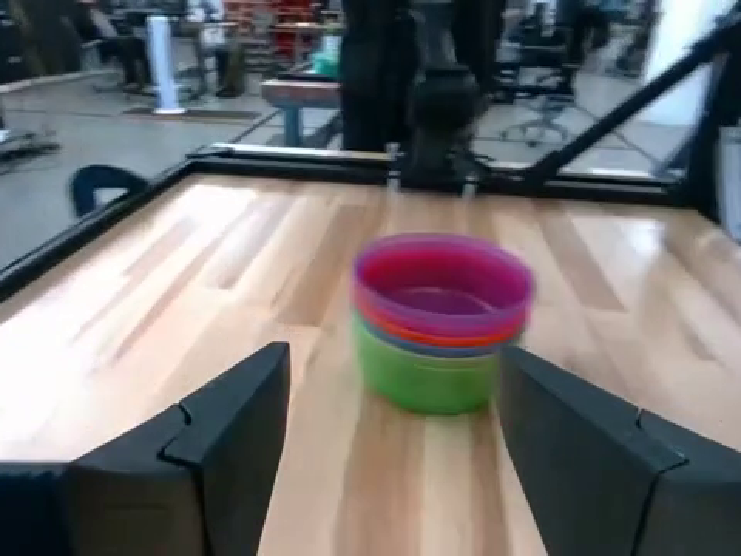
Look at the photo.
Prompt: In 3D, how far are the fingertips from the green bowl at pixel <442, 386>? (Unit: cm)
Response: 20.8 cm.

